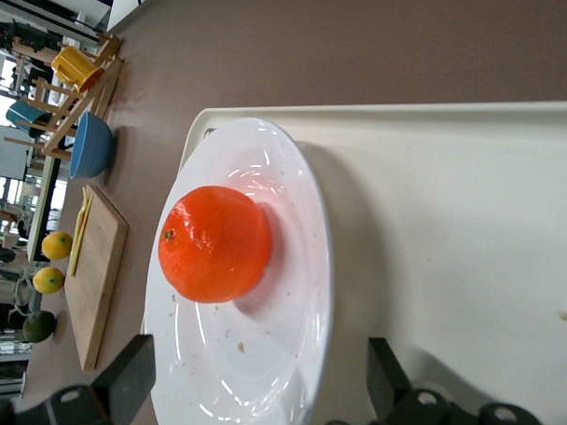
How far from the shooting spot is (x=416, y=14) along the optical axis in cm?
18.2

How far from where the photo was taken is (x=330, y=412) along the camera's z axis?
17.9cm

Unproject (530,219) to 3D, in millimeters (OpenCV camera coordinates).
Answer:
(87, 2, 125)

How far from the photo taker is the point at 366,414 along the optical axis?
0.163 m

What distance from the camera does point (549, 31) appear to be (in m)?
0.132

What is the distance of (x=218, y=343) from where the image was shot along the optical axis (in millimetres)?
246

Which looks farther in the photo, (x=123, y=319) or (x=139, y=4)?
(x=139, y=4)

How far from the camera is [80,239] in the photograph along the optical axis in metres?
0.712

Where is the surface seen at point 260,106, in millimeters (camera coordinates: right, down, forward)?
(-18, -85, 289)

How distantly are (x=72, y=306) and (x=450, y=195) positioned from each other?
0.735 metres

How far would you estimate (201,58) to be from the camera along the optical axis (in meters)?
0.410

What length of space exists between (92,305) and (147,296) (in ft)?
1.067

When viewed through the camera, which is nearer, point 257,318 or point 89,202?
point 257,318

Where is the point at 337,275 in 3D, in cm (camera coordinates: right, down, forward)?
(2.9, 3.4, 19.3)

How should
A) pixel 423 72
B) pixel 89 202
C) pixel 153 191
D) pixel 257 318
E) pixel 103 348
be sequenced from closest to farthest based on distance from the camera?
pixel 423 72 < pixel 257 318 < pixel 153 191 < pixel 103 348 < pixel 89 202

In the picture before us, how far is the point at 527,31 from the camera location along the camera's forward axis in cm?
13.8

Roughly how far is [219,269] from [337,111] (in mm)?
108

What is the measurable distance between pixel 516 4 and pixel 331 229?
12.9 centimetres

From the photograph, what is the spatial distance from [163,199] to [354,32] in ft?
0.971

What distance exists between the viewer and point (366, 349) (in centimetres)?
17.0

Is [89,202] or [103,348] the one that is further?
[89,202]

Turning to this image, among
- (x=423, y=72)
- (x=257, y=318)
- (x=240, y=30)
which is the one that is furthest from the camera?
(x=240, y=30)

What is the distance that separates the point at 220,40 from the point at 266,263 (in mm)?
280
